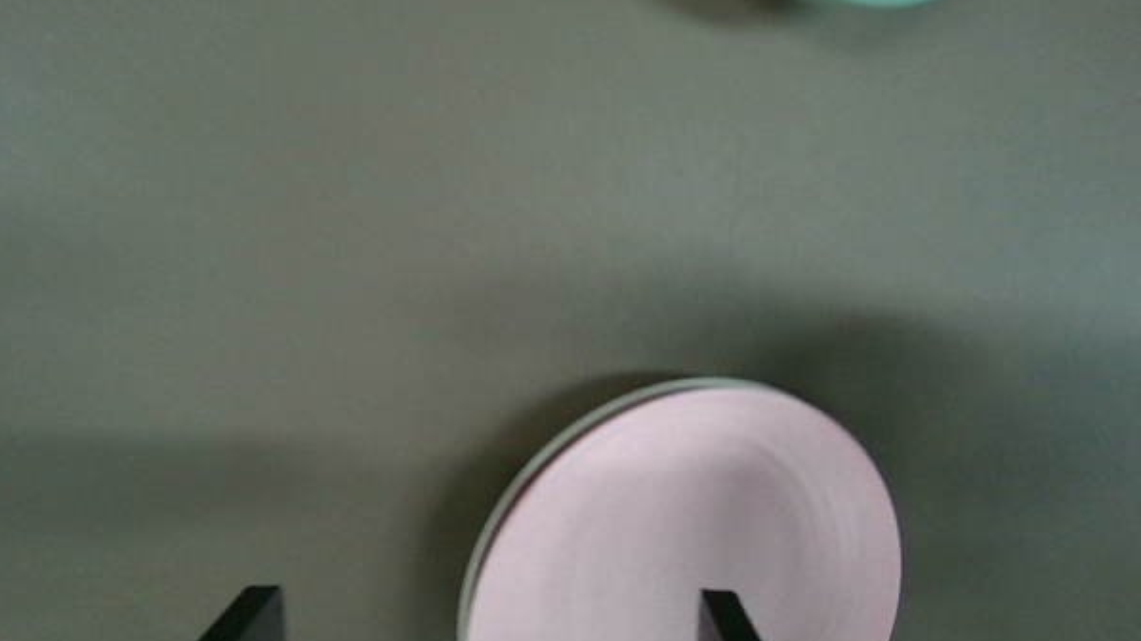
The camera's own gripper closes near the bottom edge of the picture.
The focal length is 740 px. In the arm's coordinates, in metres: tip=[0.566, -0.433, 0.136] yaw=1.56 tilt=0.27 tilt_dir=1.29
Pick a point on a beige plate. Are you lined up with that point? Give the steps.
Beige plate: at (493, 550)
Spot straight below the gripper: (422, 465)
Offset right in the image ≈ 0.021 m
Offset up in the image ≈ -0.025 m
Image right, in the arm's axes = (cos(yaw), sin(yaw)) = (cos(1.56), sin(1.56)) = (0.011, 1.000)
Image up, in the arm's axes = (-sin(yaw), cos(yaw)) = (-1.000, 0.011)
Move = offset right * image right + offset up * image up = 0.021 * (0.011, 1.000) + (-0.025) * (-1.000, 0.011) = (0.025, 0.021) m
New position = tip + move = (0.566, -0.433) + (0.025, 0.021) = (0.591, -0.412) m
Distance to move = sqrt(0.025^2 + 0.021^2) = 0.033 m
Lined up (within 0.02 m)? 0.033 >= 0.02, so no
